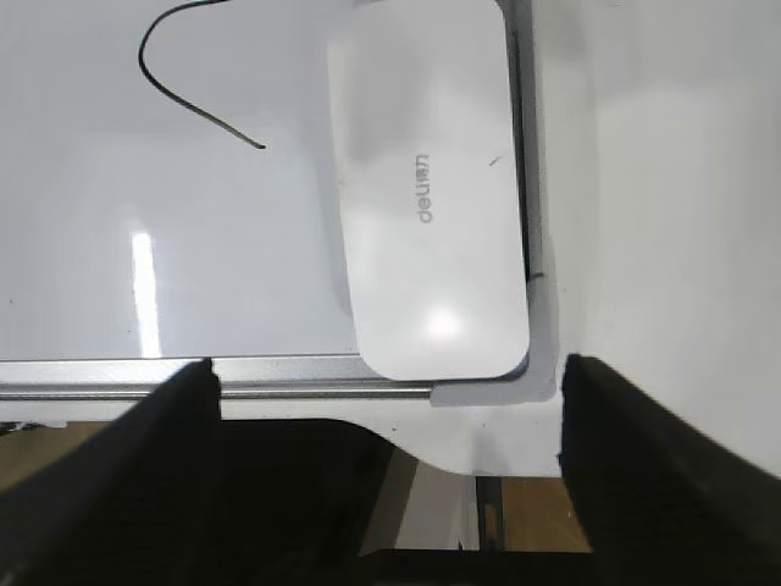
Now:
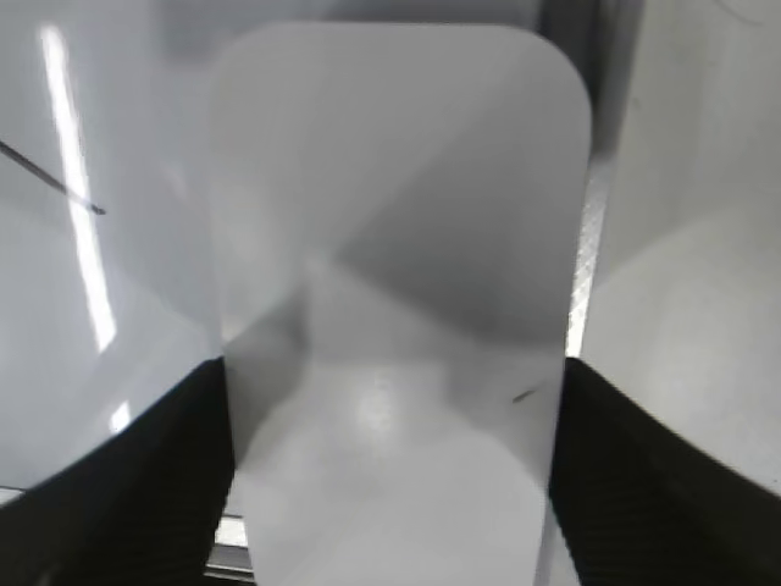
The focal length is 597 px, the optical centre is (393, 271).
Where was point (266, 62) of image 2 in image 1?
[367, 18]
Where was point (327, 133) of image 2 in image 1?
[397, 45]
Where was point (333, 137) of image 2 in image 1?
[400, 46]
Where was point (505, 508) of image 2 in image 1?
[514, 248]
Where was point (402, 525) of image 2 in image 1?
[454, 270]
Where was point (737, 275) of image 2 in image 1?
[646, 134]
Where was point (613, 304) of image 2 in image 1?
[575, 164]
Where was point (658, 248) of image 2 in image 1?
[594, 123]
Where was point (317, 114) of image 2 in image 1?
[392, 37]
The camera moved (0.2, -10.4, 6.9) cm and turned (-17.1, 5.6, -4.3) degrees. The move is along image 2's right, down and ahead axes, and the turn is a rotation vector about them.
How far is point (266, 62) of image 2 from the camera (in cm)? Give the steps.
Same point in image 1: (367, 18)
Lens distortion: small
With the camera's turn undone = (367, 18) rotated by (17.1, -5.6, 4.3) degrees = (327, -239)
Shift in y = -239 − 62 = -301 px
Pixels from centre = -239 − 271 = -510 px
Depth = (focal length × move down − pixels from centre × move ahead) / shift = (597 × (-10.4) − (-510) × 6.9) / (-301) = (-6208.8 − (-3519)) / (-301) = -2689.8 / (-301) = 8.9 cm
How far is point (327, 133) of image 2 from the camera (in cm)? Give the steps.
Same point in image 1: (397, 45)
Lens distortion: small
With the camera's turn undone = (397, 45) rotated by (17.1, -5.6, 4.3) degrees = (361, -195)
Shift in y = -195 − 133 = -328 px
Pixels from centre = -195 − 271 = -466 px
Depth = (focal length × move down − pixels from centre × move ahead) / shift = (597 × (-10.4) − (-466) × 6.9) / (-328) = (-6208.8 − (-3215.4)) / (-328) = -2993.4 / (-328) = 9.1 cm
